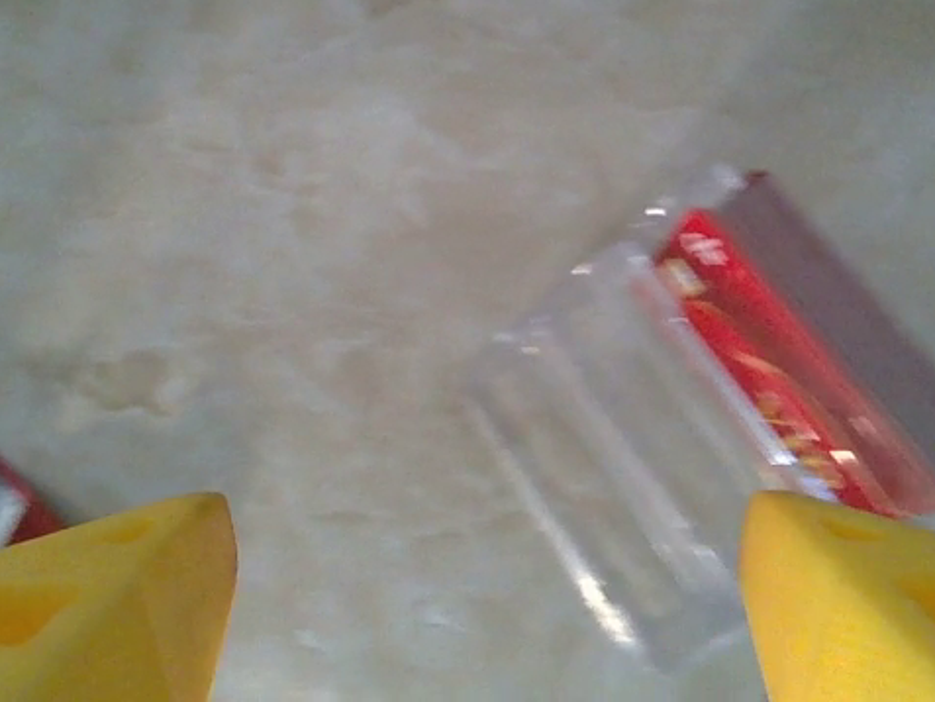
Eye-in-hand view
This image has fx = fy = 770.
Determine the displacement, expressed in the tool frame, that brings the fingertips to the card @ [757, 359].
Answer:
Right 7.2 cm / down 4.4 cm / forward 10.0 cm
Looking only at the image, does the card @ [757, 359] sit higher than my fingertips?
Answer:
Yep
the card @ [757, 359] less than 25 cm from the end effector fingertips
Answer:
Yep
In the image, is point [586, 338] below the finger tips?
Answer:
Nope
